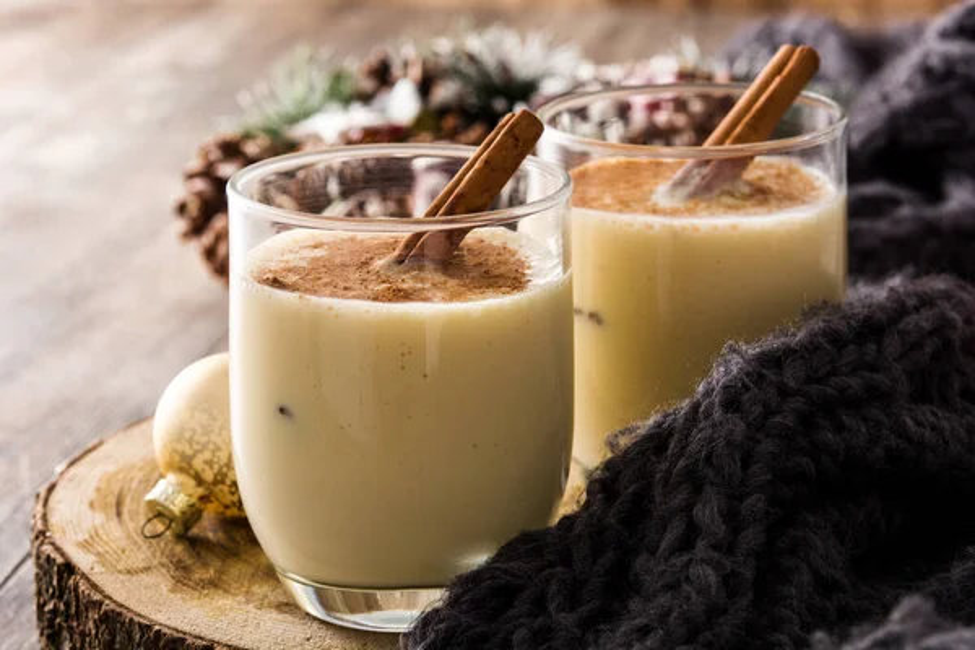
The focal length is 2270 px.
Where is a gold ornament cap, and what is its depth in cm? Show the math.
Location: (173, 506)
Endpoints: (156, 483), (190, 527)
Apparent size = √((190 − 156)² + (527 − 483)²) = 56 px
Real size ≈ 1.3 cm
Depth = focal length × real size ÷ apparent size = 2270 × 1.3 ÷ 56 = 52.7 cm
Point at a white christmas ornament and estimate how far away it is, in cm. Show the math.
Location: (194, 449)
Endpoints: (182, 533), (205, 358)
Apparent size = √((205 − 182)² + (533 − 358)²) = 177 px
Real size ≈ 4.1 cm
Depth = focal length × real size ÷ apparent size = 2270 × 4.1 ÷ 177 = 52.6 cm
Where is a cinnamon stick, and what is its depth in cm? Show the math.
Location: (748, 122)
Endpoints: (681, 199), (811, 47)
Apparent size = √((811 − 681)² + (199 − 47)²) = 200 px
Real size ≈ 4.6 cm
Depth = focal length × real size ÷ apparent size = 2270 × 4.6 ÷ 200 = 52.2 cm
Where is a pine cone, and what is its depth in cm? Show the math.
Location: (213, 190)
Endpoints: (200, 252), (241, 134)
Apparent size = √((241 − 200)² + (252 − 134)²) = 125 px
Real size ≈ 4.4 cm
Depth = focal length × real size ÷ apparent size = 2270 × 4.4 ÷ 125 = 79.9 cm
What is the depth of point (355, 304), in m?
0.454
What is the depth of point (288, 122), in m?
0.815
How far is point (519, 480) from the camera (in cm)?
47.7
